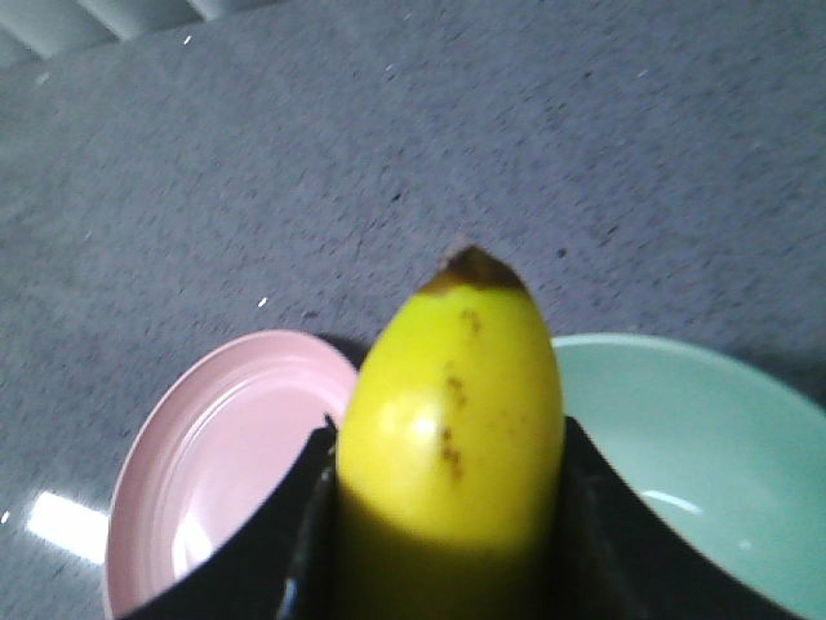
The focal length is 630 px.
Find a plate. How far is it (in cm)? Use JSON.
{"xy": [220, 442], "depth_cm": 41.2}
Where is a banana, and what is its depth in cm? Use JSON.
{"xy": [448, 452], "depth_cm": 8.2}
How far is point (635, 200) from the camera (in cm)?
34.7
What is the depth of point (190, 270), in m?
0.511
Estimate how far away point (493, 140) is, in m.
0.415
